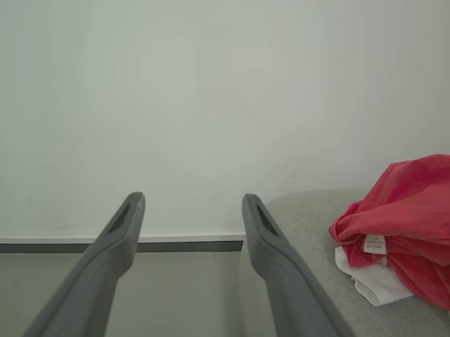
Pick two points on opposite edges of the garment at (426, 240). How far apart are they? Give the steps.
True span ≈ 12.7 cm
Edge pixels: (426, 157), (426, 300)
Span in the image = 300 - 157 = 143 px
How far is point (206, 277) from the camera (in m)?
0.70
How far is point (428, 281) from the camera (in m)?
0.20
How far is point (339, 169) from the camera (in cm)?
64.7
